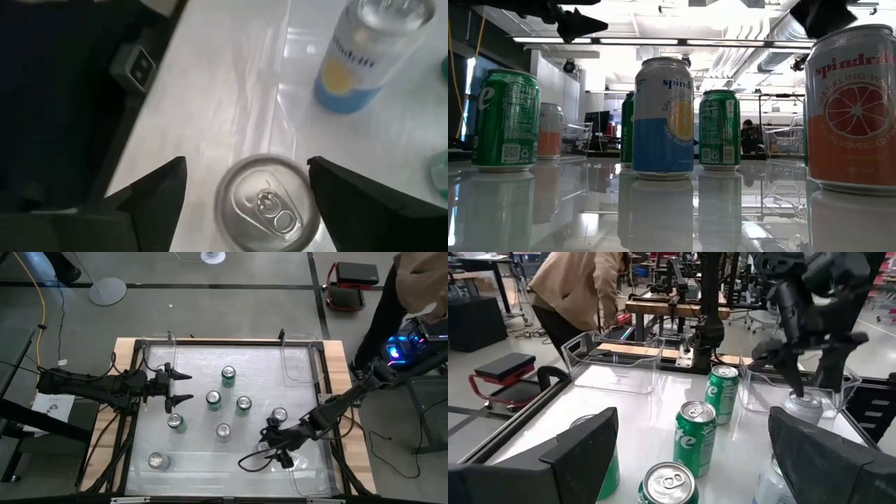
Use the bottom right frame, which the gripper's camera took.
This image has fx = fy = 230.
| hand lateral shift for the green cans at 694,436 | right by 20 mm |
| Up or down in image to aim the fingers at the green cans at 694,436 | down |
| remaining stroke from fingertips to the green cans at 694,436 | 189 mm |
